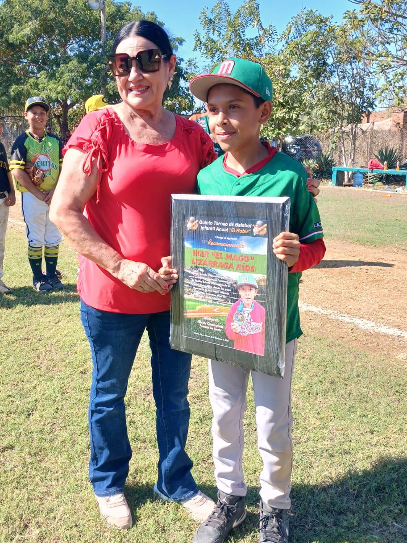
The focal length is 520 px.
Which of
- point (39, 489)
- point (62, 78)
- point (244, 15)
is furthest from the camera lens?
point (62, 78)

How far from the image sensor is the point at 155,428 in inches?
131

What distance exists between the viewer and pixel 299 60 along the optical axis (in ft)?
31.3

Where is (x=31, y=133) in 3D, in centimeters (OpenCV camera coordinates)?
(-210, -168, 622)

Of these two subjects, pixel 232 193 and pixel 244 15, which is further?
pixel 244 15

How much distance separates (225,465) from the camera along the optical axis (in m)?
2.42

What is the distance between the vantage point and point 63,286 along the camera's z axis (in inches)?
254

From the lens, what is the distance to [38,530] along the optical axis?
2.44m

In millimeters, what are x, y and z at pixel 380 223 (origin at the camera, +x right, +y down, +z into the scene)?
(3998, -1099, 11717)

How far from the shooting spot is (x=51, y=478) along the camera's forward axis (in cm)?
281

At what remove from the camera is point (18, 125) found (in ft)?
103

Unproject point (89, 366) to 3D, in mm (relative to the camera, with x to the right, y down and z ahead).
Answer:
(-933, 775, 4206)

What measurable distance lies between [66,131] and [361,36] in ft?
58.3

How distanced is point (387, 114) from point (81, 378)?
4334 cm

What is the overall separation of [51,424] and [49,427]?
42 millimetres

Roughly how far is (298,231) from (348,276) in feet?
17.0

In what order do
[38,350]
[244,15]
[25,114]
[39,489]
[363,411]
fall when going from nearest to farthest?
[39,489] → [363,411] → [38,350] → [25,114] → [244,15]

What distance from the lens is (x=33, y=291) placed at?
6.31m

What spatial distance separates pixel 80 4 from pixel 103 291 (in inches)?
1110

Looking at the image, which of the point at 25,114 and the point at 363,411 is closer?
the point at 363,411

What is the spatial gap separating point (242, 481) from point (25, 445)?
1.42 m

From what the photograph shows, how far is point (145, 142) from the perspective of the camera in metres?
2.20
